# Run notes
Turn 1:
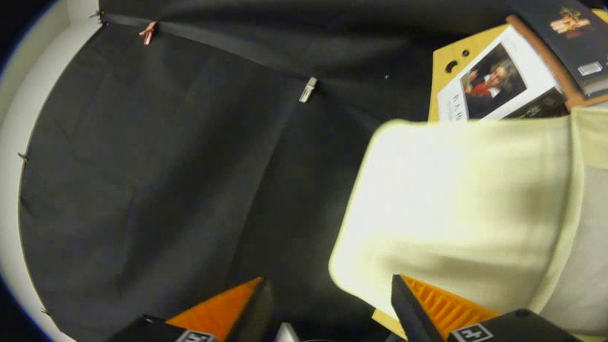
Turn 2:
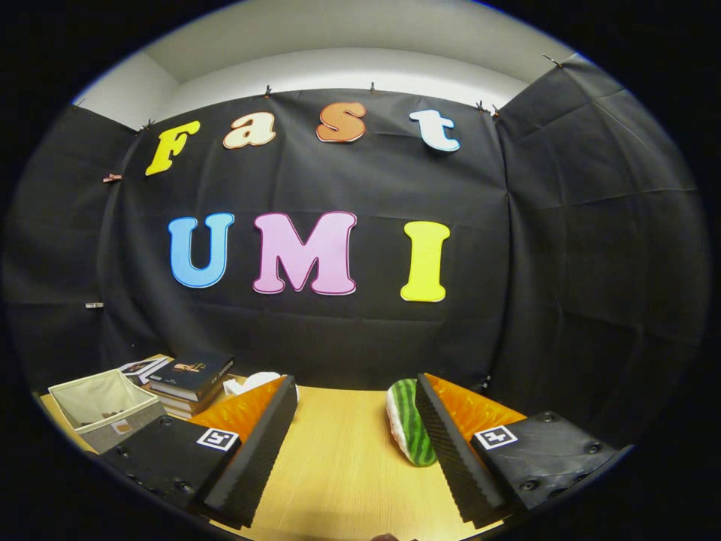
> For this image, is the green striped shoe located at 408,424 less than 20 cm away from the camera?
no
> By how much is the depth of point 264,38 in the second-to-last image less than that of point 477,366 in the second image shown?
15.4 cm
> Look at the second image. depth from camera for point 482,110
87.6 cm
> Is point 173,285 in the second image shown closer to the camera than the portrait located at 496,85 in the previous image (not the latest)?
no
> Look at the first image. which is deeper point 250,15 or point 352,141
point 352,141
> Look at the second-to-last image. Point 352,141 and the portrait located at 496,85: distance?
61.3 cm
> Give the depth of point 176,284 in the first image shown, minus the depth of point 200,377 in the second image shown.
20.7 cm
